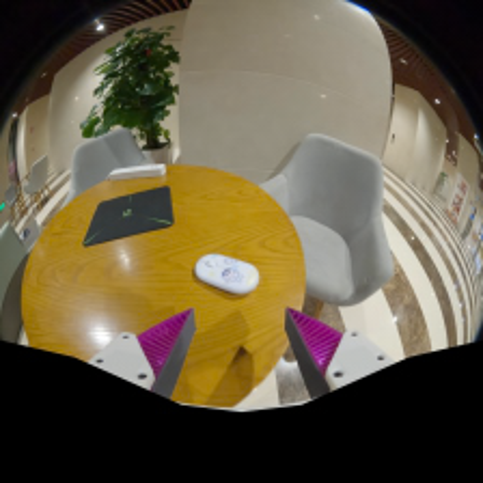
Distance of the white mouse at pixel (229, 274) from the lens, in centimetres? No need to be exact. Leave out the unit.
29
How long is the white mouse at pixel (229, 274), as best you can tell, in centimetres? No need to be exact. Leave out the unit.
11
